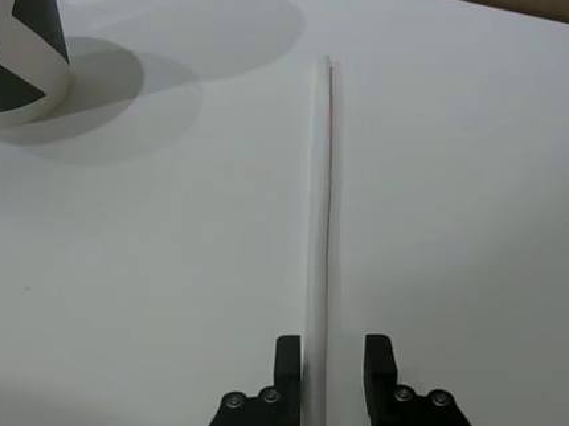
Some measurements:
> Depth to the spot at (x=87, y=228), please.
222 millimetres
> Depth to the spot at (x=213, y=121), please.
269 millimetres
> Depth to the spot at (x=121, y=217), please.
226 millimetres
> Depth to the spot at (x=327, y=311), please.
197 millimetres
> Depth to the spot at (x=499, y=240), please.
221 millimetres
> Depth to the straw located at (x=323, y=230), please.
224 millimetres
> please estimate depth for the spot at (x=475, y=424)
169 millimetres
> I'd like the distance from the camera to the spot at (x=275, y=417).
142 millimetres
